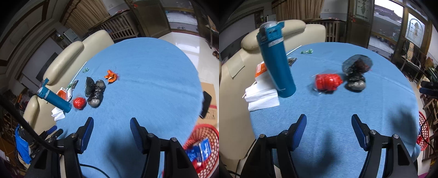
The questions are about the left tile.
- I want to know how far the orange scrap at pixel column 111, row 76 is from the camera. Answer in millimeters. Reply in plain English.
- The distance from the camera to the orange scrap at pixel column 111, row 76 is 358 mm.
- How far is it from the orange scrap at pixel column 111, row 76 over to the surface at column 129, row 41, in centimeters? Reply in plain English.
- Measured in 3D, the distance from the orange scrap at pixel column 111, row 76 to the surface at column 129, row 41 is 41 cm.
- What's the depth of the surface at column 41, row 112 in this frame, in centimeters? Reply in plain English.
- The surface at column 41, row 112 has a depth from the camera of 60 cm.
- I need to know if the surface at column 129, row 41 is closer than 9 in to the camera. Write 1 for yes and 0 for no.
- 0
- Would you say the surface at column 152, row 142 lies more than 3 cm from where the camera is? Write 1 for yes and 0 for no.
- 1
